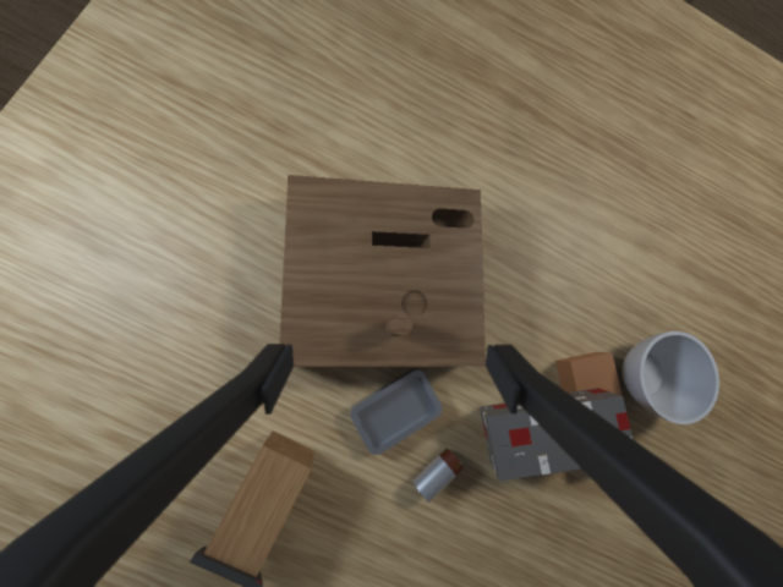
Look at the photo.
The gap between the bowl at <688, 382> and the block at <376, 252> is 7.1 inches.
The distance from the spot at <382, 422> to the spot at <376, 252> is 7.1 inches.
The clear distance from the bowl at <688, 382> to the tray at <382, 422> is 8.5 inches.
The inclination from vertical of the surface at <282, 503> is 90°.
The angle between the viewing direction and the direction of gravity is 12°.
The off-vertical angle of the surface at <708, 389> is 9°.
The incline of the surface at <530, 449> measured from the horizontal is 15°.
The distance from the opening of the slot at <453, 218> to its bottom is 1.0 inches.
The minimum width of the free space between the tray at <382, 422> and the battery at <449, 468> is 1.4 inches.
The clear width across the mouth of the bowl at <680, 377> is 3.6 inches.
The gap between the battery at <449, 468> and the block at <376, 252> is 3.5 inches.
